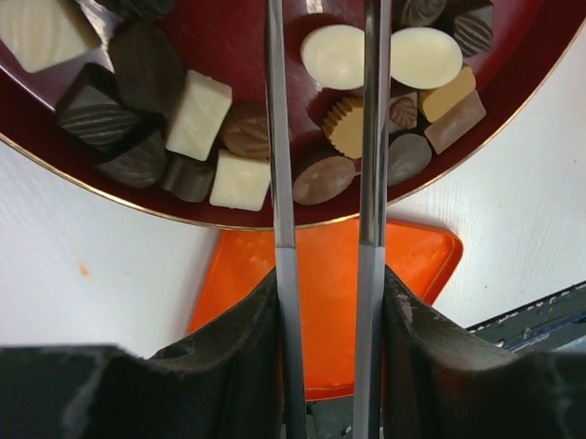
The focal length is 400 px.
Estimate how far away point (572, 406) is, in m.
0.03
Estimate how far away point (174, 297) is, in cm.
24.9
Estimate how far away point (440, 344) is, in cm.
7.6
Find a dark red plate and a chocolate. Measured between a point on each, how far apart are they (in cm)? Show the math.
Dark red plate: pixel (6, 97), depth ≈ 14.9 cm
Chocolate: pixel (146, 61), depth ≈ 14.8 cm
Gap in the image plane ≈ 5.5 cm
Depth gap = 14.9 - 14.8 = 0.1 cm
Distance = √(gap in the image plane² + depth gap²) = √(5.5² + 0.1²) = 5.5 cm
